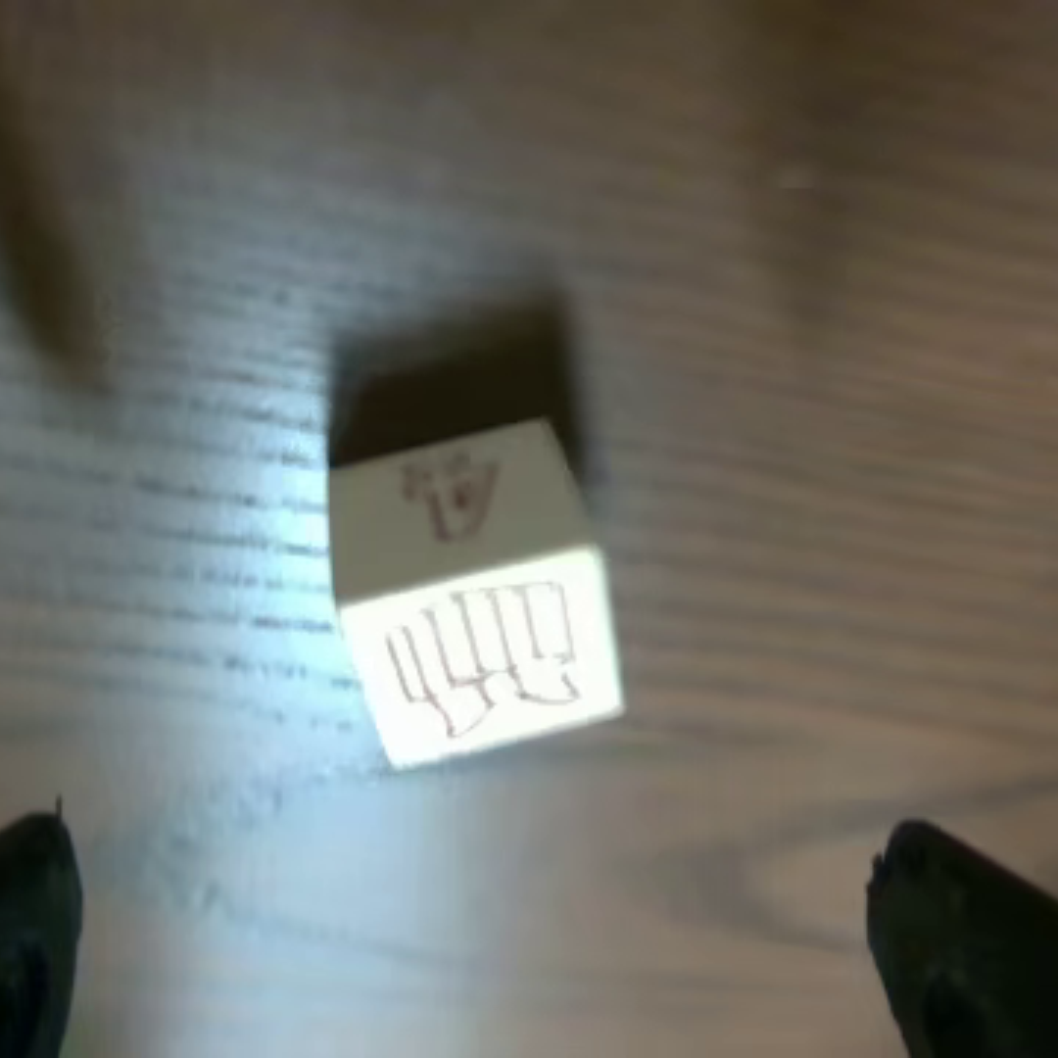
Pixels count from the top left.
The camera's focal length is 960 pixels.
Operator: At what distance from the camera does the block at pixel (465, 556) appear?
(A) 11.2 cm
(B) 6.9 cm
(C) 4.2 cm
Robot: A
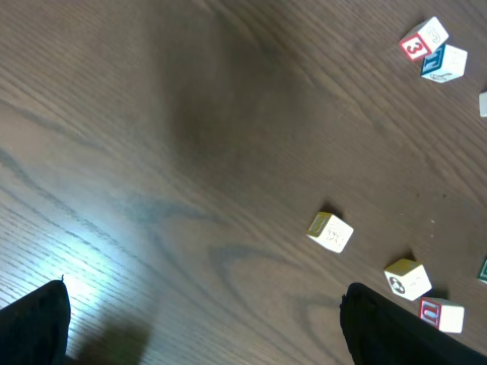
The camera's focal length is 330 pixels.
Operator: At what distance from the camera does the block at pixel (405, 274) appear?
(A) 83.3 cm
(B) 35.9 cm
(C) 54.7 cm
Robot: B
